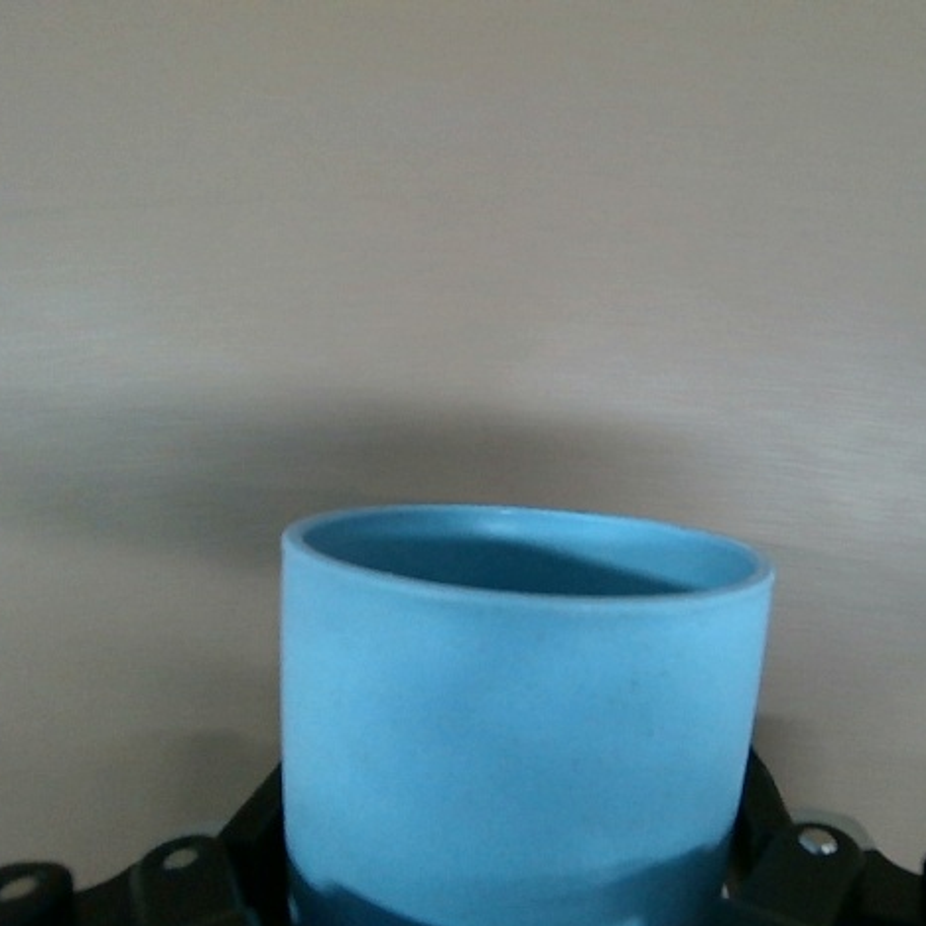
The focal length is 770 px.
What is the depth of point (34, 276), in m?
0.162
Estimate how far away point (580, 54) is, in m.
0.159
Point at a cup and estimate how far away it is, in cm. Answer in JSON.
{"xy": [519, 688], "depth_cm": 8.6}
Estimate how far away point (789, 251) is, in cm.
15.7
